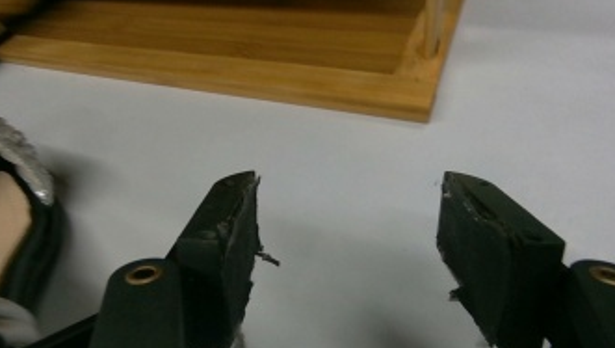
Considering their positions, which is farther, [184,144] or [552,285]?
[184,144]

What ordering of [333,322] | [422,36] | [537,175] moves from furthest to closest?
1. [422,36]
2. [537,175]
3. [333,322]

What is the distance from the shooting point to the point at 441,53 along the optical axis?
194mm

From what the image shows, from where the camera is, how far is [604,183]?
0.145 m

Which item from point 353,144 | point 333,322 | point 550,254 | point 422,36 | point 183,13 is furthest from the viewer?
point 183,13

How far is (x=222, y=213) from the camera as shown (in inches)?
3.13

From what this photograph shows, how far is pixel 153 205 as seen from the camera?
17.4 cm

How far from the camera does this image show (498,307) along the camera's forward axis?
0.072m

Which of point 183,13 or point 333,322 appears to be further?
point 183,13

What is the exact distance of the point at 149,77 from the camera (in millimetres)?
231

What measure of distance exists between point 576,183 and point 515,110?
43 millimetres

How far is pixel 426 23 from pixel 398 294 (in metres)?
0.124

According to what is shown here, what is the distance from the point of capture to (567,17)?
0.696ft

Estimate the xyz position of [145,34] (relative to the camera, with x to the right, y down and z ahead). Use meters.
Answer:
(-0.106, -0.092, 0.267)

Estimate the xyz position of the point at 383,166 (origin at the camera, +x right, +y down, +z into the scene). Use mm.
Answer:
(31, -3, 167)

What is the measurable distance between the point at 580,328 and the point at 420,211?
0.091 metres

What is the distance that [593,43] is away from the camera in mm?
196

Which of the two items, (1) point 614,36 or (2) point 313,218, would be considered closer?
(2) point 313,218

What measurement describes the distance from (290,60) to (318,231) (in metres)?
0.108

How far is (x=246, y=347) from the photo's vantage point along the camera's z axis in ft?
0.420

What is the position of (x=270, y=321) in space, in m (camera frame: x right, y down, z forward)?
(-0.012, 0.048, 0.132)

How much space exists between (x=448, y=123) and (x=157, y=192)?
13.2 cm

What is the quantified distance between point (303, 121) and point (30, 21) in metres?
0.261
